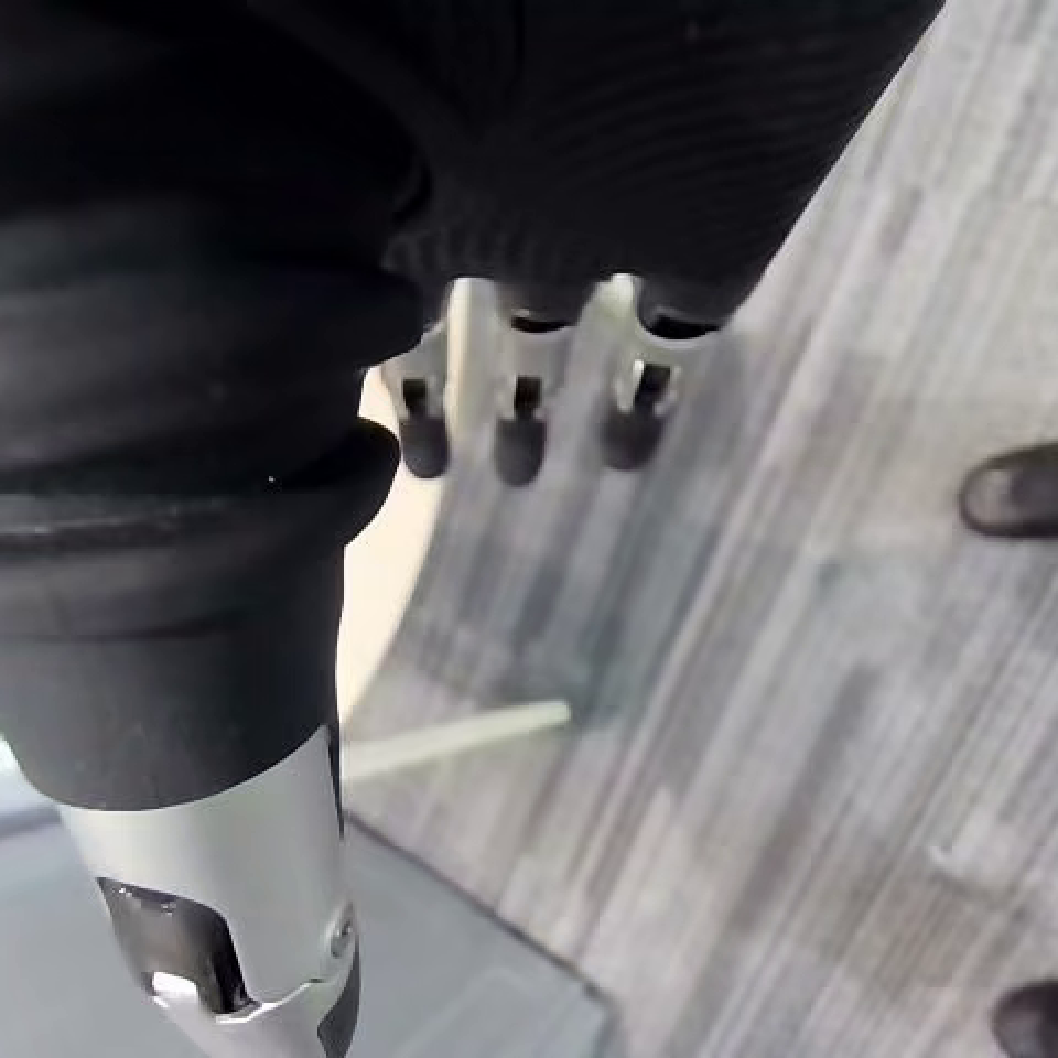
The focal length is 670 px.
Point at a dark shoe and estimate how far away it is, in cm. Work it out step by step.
Position in the image: (1026, 483)
Opposite edges: (1024, 447), (1027, 537)
Apparent size = sqrt((1027 - 1024)^2 + (537 - 447)^2) = 90 px
True size: about 6.6 cm
Distance from the camera = focal length * true size / apparent size = 670 * 6.6 / 90 = 49.1 cm
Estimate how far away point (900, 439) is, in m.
0.551
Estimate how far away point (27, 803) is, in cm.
58.2
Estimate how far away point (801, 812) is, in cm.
60.3
